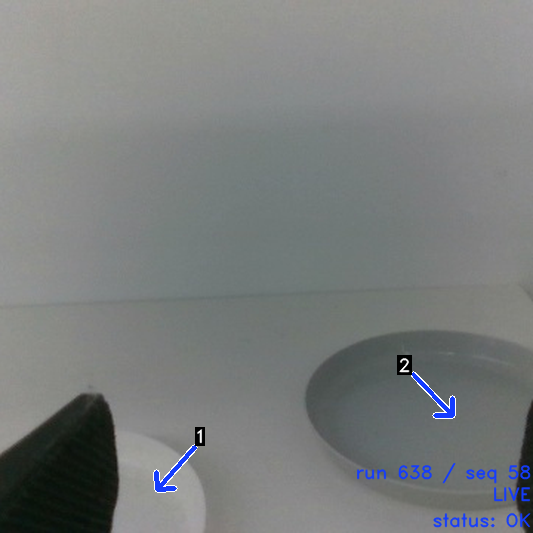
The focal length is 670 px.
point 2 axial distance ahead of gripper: 30.2 centimeters
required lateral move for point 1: left
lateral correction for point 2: right
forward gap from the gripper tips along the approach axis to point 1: 22.7 centimeters
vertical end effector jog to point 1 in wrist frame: down 18.8 centimeters
